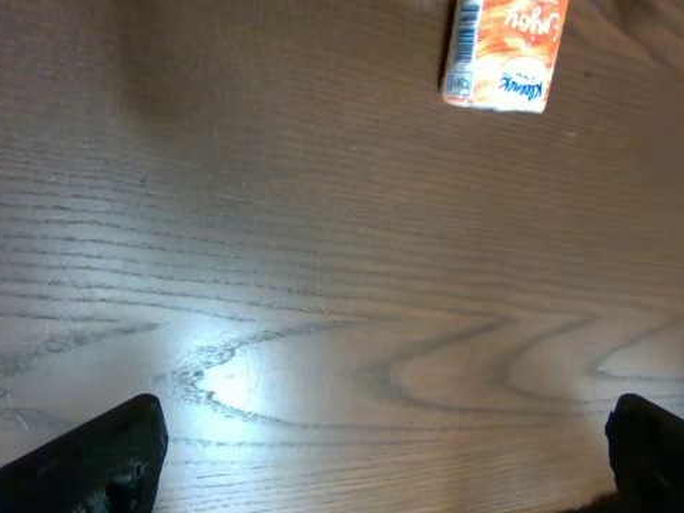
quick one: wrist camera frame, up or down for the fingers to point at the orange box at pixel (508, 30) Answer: Up.
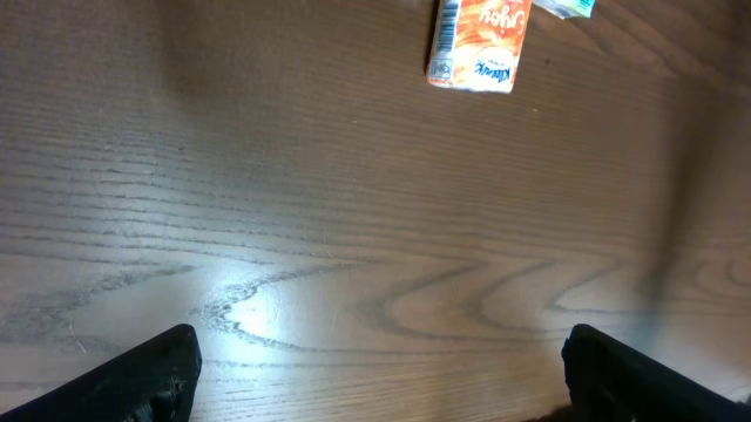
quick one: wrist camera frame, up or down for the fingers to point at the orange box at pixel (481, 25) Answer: Up.
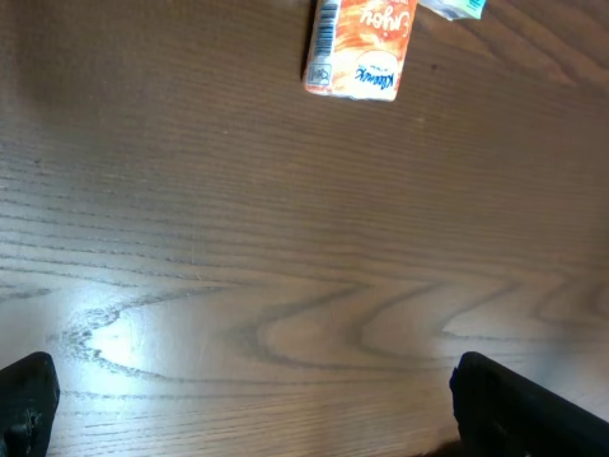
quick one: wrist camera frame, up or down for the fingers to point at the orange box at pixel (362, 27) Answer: Up.
